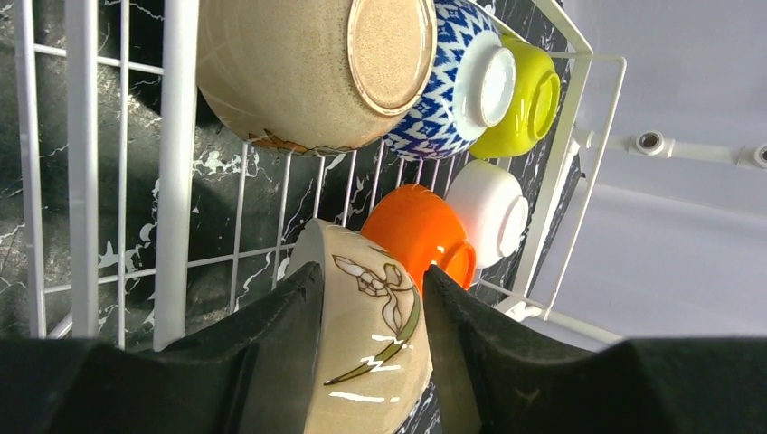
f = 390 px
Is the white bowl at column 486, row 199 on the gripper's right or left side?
right
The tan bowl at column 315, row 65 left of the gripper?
yes
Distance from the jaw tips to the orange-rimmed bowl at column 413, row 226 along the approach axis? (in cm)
8 cm
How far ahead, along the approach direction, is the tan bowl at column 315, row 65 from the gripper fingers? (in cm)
4 cm
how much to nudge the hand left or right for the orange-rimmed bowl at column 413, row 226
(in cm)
3 cm right
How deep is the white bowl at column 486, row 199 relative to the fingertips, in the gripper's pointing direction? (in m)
0.15 m
